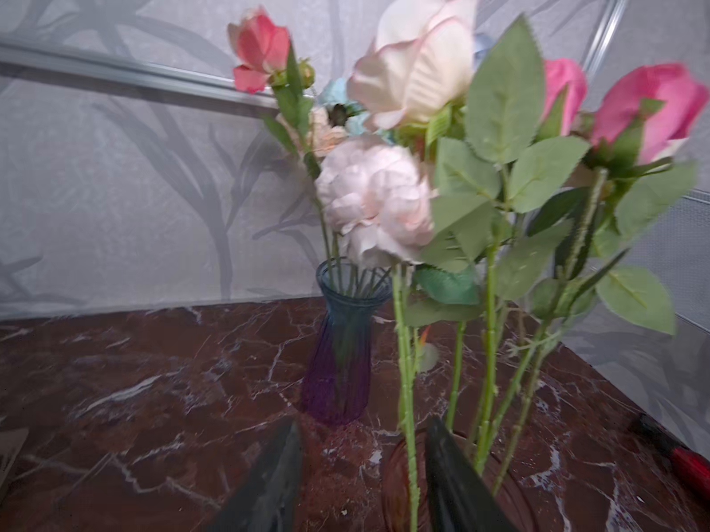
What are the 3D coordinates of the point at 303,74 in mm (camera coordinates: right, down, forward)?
(-66, -230, 384)

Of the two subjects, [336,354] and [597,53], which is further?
[597,53]

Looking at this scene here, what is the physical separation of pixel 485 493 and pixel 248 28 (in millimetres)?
382

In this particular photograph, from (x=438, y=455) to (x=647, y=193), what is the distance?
9.29 inches

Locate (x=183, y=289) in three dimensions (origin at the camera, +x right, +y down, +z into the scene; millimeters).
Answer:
(-364, 47, 641)

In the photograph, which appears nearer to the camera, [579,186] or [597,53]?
[579,186]

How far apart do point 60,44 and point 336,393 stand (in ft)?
1.936

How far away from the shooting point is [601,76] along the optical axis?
69.3 centimetres

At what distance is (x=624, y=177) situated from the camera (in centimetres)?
17.9

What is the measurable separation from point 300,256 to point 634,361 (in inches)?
30.96

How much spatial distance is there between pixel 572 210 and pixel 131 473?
509 mm

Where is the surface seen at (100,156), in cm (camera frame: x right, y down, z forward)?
(-41.2, -16.6, 49.2)

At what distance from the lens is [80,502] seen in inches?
13.09

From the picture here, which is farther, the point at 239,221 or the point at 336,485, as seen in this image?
the point at 239,221

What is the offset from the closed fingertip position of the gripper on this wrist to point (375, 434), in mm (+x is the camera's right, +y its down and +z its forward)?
(30, 188, 357)

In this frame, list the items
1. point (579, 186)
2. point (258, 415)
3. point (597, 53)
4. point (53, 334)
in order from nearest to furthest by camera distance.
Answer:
point (579, 186) < point (258, 415) < point (53, 334) < point (597, 53)

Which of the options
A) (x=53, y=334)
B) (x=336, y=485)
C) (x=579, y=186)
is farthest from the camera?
(x=53, y=334)

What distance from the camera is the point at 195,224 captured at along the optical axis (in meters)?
0.591

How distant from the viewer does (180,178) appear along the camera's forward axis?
547 millimetres

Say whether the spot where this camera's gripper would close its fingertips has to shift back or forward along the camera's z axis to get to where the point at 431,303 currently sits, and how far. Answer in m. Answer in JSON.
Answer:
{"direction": "forward", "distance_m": 0.090}

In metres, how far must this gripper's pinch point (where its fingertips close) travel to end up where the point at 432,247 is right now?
0.098

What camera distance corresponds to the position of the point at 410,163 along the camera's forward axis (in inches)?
6.22

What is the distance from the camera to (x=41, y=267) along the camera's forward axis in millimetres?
535

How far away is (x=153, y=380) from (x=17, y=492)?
159mm

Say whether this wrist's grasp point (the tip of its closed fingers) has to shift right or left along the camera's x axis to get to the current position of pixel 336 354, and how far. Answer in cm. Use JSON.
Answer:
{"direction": "left", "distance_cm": 2.5}

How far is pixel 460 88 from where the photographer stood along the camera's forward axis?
0.157 metres

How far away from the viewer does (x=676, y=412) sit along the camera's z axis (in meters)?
0.590
